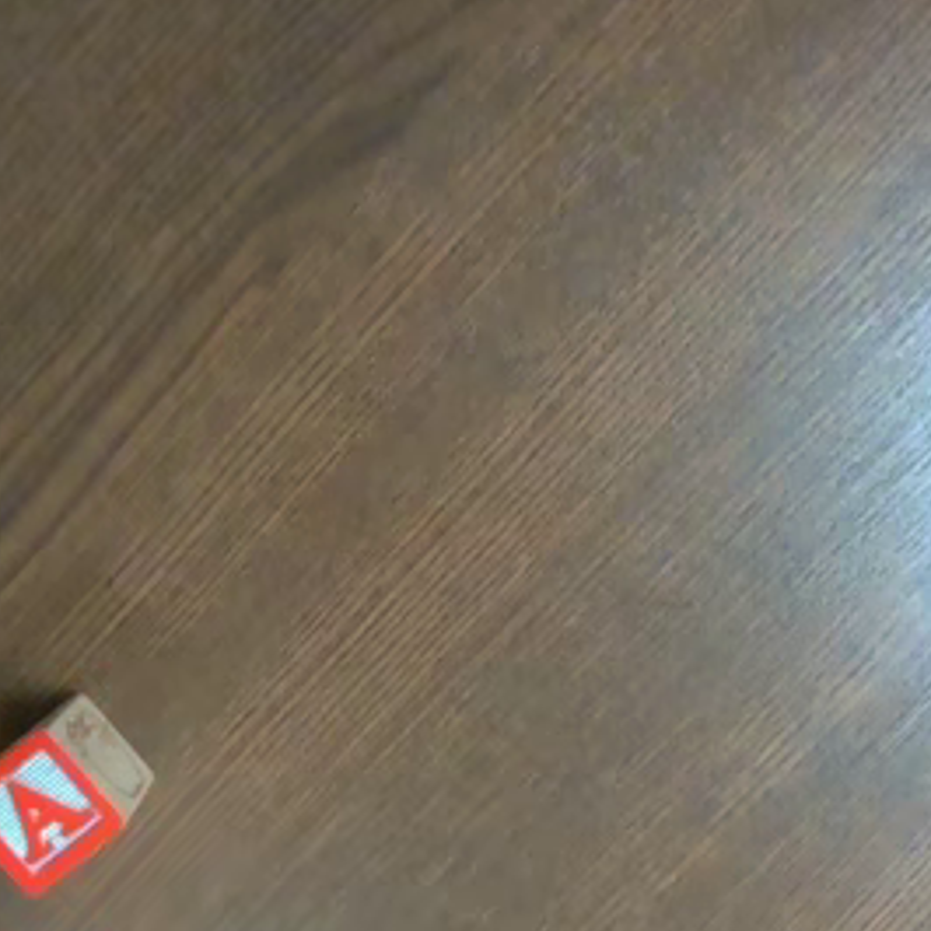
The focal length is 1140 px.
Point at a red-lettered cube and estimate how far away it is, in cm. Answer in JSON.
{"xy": [47, 806], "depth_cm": 26.2}
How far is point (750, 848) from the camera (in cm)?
30.0
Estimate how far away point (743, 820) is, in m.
0.299
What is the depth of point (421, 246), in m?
0.279
